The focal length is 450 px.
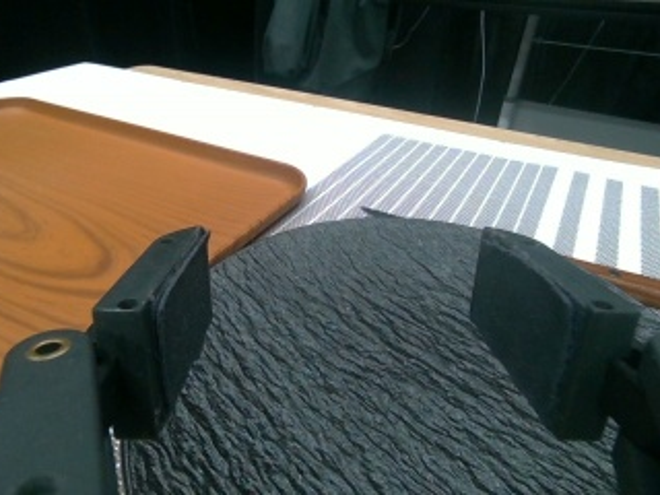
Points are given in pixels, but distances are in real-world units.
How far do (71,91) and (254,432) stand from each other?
1.716 feet

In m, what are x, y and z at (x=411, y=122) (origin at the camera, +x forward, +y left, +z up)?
(0.489, -0.087, 0.135)

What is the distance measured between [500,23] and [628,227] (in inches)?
55.30

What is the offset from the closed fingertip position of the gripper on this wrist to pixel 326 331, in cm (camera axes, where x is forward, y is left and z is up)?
(8.3, 0.4, -3.0)

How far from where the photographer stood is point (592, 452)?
0.154 meters

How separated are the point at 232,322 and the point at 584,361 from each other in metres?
0.143

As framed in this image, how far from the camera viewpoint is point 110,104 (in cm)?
47.9

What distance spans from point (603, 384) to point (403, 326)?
0.129 meters

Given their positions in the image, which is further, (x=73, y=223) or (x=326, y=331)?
(x=73, y=223)

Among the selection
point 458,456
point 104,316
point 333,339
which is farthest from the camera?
point 333,339

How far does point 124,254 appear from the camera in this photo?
0.248 metres

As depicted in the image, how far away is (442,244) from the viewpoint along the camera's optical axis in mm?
240

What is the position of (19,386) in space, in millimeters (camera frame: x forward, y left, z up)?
(57, 41, -18)

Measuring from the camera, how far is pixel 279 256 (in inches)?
8.82

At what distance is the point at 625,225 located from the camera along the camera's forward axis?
0.982 feet

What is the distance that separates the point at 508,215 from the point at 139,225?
9.37 inches

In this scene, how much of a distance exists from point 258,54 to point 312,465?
1215mm

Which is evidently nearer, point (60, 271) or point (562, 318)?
point (562, 318)

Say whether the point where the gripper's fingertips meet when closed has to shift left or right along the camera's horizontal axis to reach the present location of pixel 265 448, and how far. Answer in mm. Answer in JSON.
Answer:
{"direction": "left", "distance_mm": 24}

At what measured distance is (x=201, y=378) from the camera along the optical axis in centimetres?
16.4

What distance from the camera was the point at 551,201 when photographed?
1.049ft

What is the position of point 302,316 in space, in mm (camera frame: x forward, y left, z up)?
(200, 13, -31)

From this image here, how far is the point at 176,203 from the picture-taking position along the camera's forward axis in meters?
0.299

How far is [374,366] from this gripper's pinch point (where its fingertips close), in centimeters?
8.3

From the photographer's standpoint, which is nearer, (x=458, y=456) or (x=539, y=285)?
(x=539, y=285)

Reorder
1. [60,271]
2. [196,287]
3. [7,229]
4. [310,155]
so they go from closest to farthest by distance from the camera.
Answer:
[196,287]
[60,271]
[7,229]
[310,155]

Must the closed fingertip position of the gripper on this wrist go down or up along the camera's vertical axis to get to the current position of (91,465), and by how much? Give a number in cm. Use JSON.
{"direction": "down", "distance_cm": 1.7}
